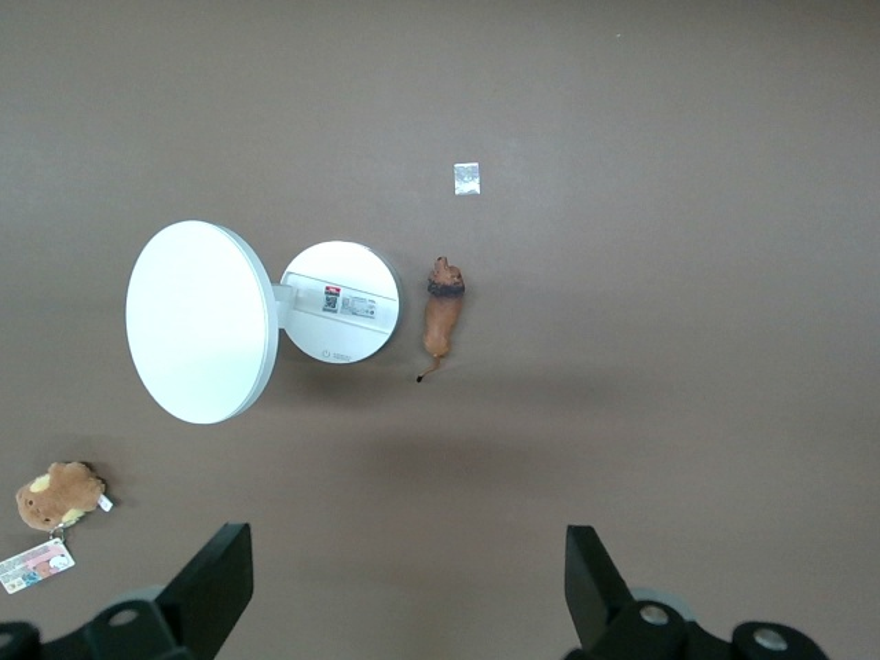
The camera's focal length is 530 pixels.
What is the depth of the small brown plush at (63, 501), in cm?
54.9
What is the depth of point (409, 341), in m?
0.542
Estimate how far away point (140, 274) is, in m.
0.315
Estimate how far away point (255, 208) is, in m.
0.529
